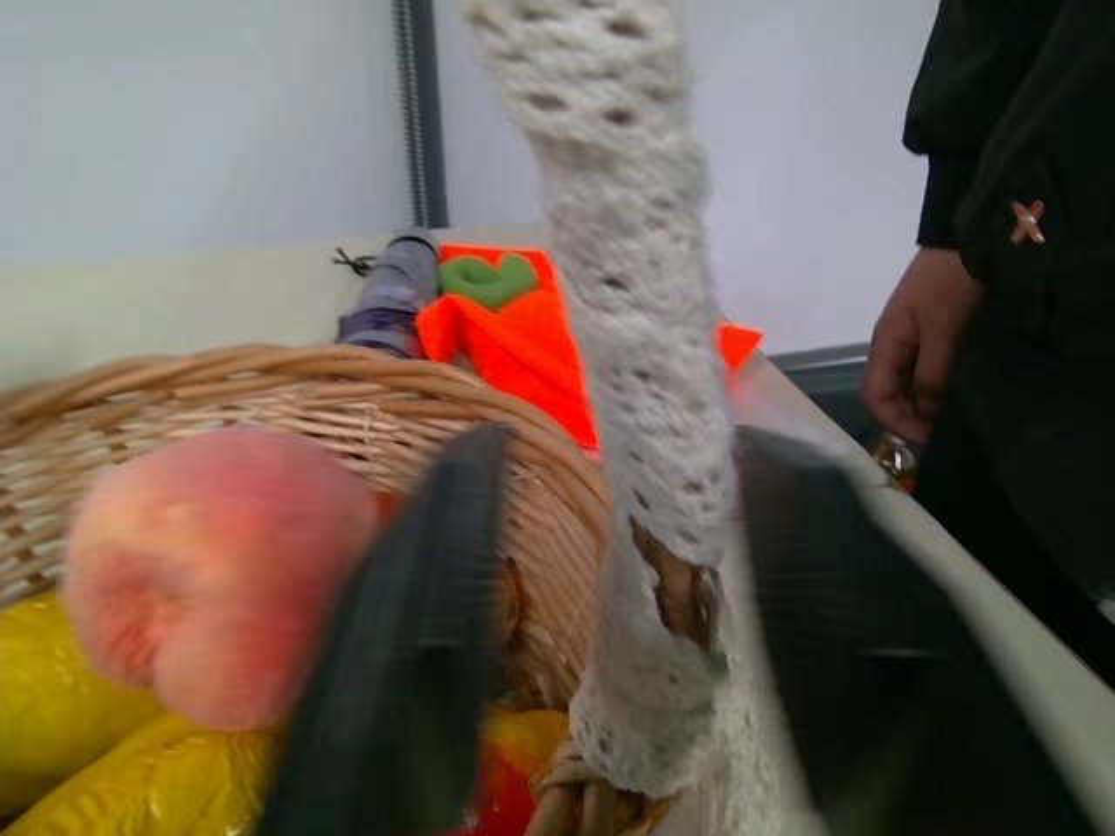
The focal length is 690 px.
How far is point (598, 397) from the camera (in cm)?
7.8
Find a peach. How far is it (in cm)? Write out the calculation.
Pixel: (215, 547)
Endpoints: (148, 685), (269, 431)
Size in pixels = sqrt((269 - 148)**2 + (685 - 431)**2) = 281 px
Physical size ~ 5.9 cm
Distance from the camera = focal length * physical size / size in pixels = 690 * 5.9 / 281 = 14.5 cm
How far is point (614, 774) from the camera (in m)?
0.104
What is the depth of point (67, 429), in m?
0.206
